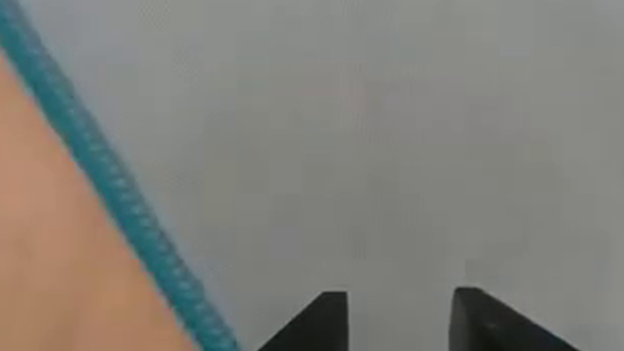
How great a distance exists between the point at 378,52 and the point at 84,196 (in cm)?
6.3

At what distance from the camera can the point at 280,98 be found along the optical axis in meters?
0.129

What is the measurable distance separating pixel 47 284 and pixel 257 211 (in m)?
0.041

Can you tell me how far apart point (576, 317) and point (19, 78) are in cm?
11.7

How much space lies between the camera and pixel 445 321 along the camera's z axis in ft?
0.413

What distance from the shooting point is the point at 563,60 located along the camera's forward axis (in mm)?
132

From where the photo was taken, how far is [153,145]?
0.419 ft

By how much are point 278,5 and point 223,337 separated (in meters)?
0.065

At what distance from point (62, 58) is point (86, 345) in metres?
0.055

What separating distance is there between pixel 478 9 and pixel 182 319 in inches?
3.31

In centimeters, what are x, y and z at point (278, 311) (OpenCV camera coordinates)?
(-0.6, 2.6, 12.5)

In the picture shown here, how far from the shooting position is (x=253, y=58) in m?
0.130

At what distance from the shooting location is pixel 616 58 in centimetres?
13.3

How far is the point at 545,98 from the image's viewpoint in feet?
0.431

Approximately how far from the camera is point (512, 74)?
13.2 centimetres

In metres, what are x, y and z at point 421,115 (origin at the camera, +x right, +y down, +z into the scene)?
(0.022, -0.012, 0.130)

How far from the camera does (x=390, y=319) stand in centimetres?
12.6

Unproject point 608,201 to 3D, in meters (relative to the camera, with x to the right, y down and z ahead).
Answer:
(0.060, 0.005, 0.129)
